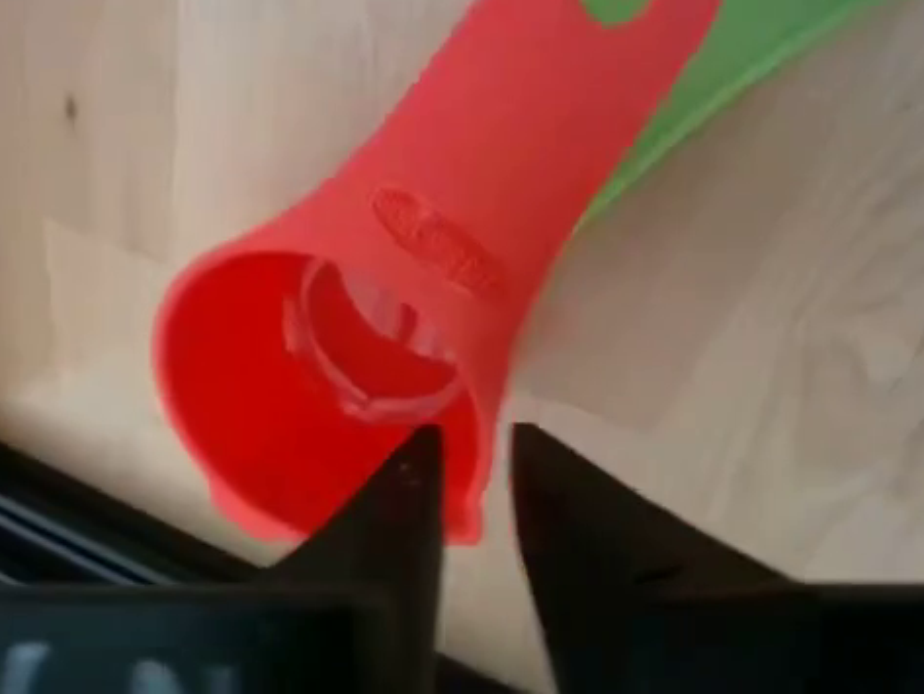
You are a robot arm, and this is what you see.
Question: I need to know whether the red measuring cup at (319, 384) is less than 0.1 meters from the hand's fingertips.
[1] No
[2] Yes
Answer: [2] Yes

